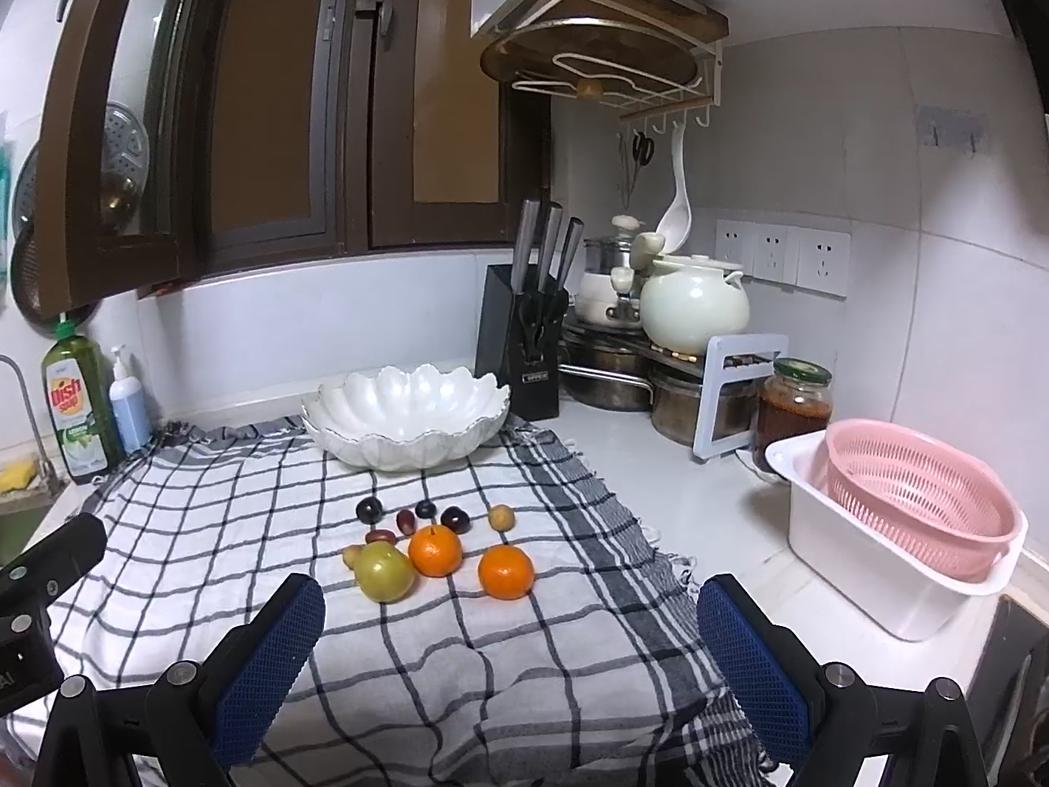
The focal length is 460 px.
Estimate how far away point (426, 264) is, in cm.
71.6
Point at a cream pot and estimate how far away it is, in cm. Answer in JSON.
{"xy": [695, 297], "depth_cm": 52.1}
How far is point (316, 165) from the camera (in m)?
0.68
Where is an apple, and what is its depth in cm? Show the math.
Position in the image: (383, 571)
Edges: (361, 551), (405, 595)
Span in pixels = sqrt((405 - 361)**2 + (595 - 551)**2) = 62 px
Physical span ~ 4.8 cm
Depth = focal length * physical span / span in pixels = 460 * 4.8 / 62 = 35.6 cm
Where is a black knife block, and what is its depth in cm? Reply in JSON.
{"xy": [518, 327], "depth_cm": 62.7}
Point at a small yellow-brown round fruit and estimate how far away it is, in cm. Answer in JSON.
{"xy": [502, 517], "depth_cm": 43.4}
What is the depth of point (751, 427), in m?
0.59
